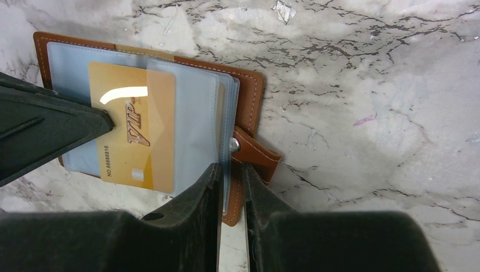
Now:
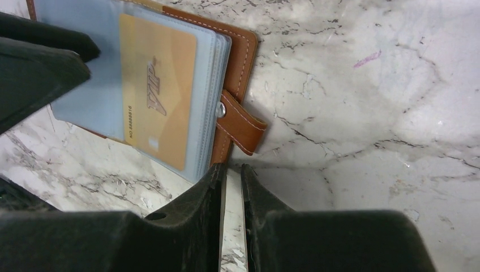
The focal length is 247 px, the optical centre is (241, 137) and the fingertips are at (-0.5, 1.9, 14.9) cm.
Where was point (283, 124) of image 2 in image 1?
[289, 171]
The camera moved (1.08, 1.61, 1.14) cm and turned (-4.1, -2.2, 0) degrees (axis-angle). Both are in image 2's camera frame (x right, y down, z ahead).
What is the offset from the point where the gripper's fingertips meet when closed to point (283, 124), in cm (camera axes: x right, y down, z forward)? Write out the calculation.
Same point in image 1: (289, 171)
Lens distortion: small
With the camera's turn undone = (289, 171) rotated by (4.1, 2.2, 0) degrees = (299, 153)
Parallax in y = 153 - 124 = 29 px
Pixels from centre = 153 - 137 = 16 px
Depth = (focal length * move down - pixels from centre * move ahead) / parallax = (247 * 1.61 - 16 * 1.14) / 29 = (397.67 - 18.24) / 29 = 379.43 / 29 = 13.1 cm
Right of the camera = (x - centre x) * depth / focal length = (283 - 241) * 13.1 / 247 = 2.2 cm
Down from the camera = (y - centre y) * depth / focal length = (124 - 137) * 13.1 / 247 = -0.7 cm
From the fingertips = (right, down, depth) - fingertips = (2.2, -0.7, 13.1) - (-0.5, 1.9, 14.9) = (2.7, -2.6, -1.8) cm
Between the fingers? no
